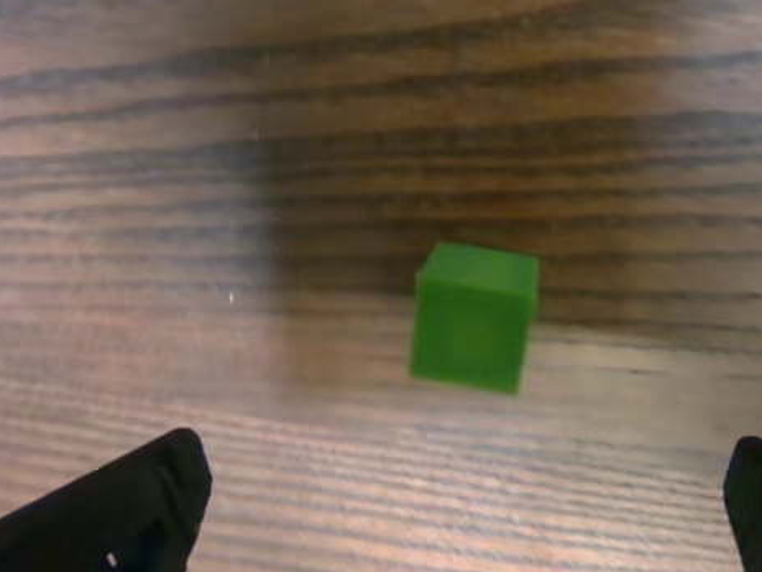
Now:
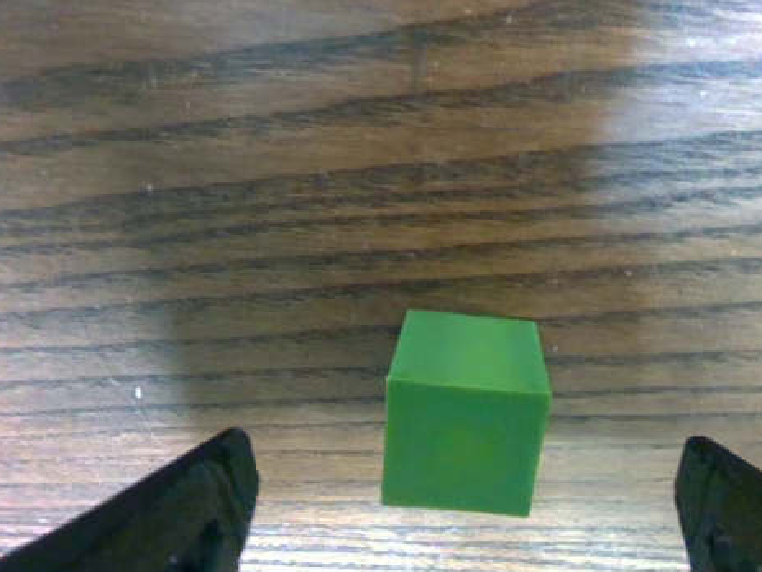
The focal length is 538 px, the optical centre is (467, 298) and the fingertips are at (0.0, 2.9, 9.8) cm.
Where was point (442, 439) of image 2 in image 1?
[454, 325]
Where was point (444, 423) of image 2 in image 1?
[456, 312]
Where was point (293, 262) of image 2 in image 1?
[356, 199]
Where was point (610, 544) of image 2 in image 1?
[593, 457]
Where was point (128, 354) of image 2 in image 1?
[228, 266]
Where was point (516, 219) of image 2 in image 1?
[525, 174]
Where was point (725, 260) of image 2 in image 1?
[688, 215]
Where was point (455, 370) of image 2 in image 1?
[467, 276]
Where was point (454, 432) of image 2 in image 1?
[463, 320]
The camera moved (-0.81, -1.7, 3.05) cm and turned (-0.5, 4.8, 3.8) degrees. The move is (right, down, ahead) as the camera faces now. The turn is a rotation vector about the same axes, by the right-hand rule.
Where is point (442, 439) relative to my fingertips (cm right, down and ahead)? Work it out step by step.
In image 1: (454, 325)
Lens distortion: small
With the camera's turn undone = (454, 325) rotated by (0.5, -4.8, -3.8) degrees = (410, 323)
Disparity in y = 323 - 439 = -116 px
Pixels from centre = 323 - 298 = 25 px
Depth = (focal length × move down - pixels from centre × move ahead) / disparity = (538 × (-1.7) - 25 × 3.05) / (-116) = (-914.6 - 76.25) / (-116) = -990.85 / (-116) = 8.5 cm
Right of the camera = (x - centre x) × depth / focal length = (442 - 467) × 8.5 / 538 = -0.4 cm
Down from the camera = (y - centre y) × depth / focal length = (439 - 298) × 8.5 / 538 = 2.2 cm
From the fingertips = (right, down, depth) - fingertips = (-0.4, 2.2, 8.5) - (0.0, 2.9, 9.8) = (-0.4, -0.7, -1.3) cm
If I closed now, would that point be between the fingertips? maybe
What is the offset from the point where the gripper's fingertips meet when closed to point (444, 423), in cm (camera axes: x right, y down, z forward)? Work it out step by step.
In image 1: (456, 312)
Lens distortion: small
With the camera's turn undone = (456, 312) rotated by (0.5, -4.8, -3.8) degrees = (412, 310)
Disparity in y = 310 - 423 = -113 px
Pixels from centre = 310 - 298 = 12 px
Depth = (focal length × move down - pixels from centre × move ahead) / disparity = (538 × (-1.7) - 12 × 3.05) / (-113) = (-914.6 - 36.6) / (-113) = -951.2 / (-113) = 8.4 cm
Right of the camera = (x - centre x) × depth / focal length = (444 - 467) × 8.4 / 538 = -0.4 cm
Down from the camera = (y - centre y) × depth / focal length = (423 - 298) × 8.4 / 538 = 2.0 cm
From the fingertips = (right, down, depth) - fingertips = (-0.4, 2.0, 8.4) - (0.0, 2.9, 9.8) = (-0.4, -0.9, -1.4) cm
If I closed now, would that point be between the fingertips? maybe
